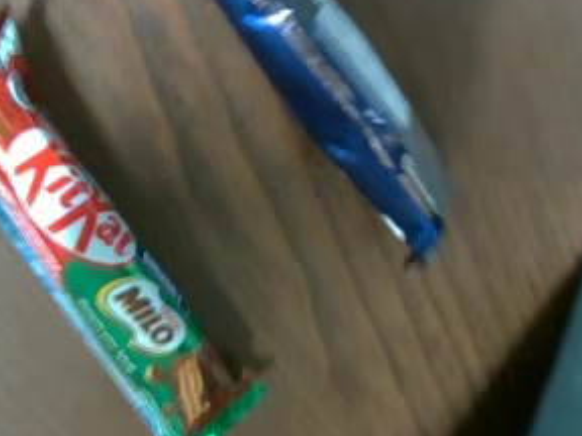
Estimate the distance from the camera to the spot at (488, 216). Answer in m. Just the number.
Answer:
0.245
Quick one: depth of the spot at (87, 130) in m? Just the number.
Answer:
0.181
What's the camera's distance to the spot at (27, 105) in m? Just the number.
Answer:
0.149
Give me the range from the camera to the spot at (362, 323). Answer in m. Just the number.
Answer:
0.231
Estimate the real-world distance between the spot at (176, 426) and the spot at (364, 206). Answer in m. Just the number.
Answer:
0.093
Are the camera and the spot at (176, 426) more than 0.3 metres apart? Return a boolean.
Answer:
false
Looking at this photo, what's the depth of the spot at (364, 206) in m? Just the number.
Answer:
0.222
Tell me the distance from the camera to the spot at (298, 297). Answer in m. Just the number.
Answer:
0.218
